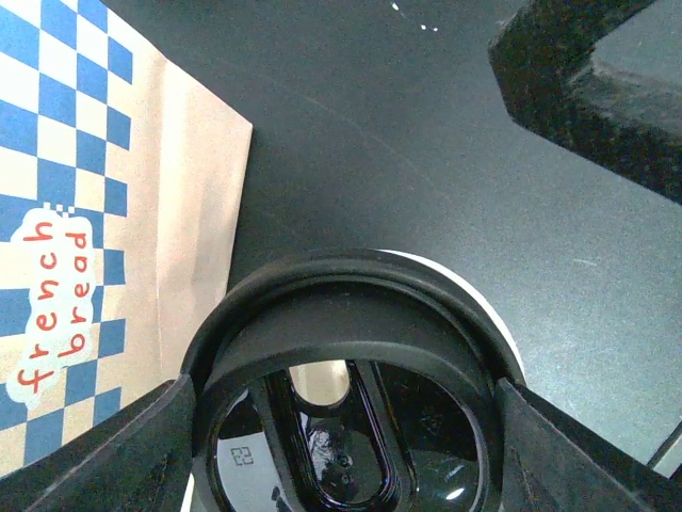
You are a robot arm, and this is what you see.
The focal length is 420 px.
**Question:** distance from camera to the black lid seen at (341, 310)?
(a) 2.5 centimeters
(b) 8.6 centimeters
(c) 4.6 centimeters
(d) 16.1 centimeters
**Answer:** (b)

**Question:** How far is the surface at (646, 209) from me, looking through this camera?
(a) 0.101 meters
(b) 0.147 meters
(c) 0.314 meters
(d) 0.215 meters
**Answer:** (d)

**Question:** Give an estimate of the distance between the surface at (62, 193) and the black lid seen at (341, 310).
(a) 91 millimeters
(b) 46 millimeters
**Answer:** (a)

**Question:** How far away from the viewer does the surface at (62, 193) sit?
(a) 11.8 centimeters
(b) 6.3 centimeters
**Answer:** (a)

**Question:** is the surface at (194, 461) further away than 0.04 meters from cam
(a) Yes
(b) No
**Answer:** (a)

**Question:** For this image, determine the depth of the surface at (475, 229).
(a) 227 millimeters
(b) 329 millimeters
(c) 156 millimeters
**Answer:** (a)

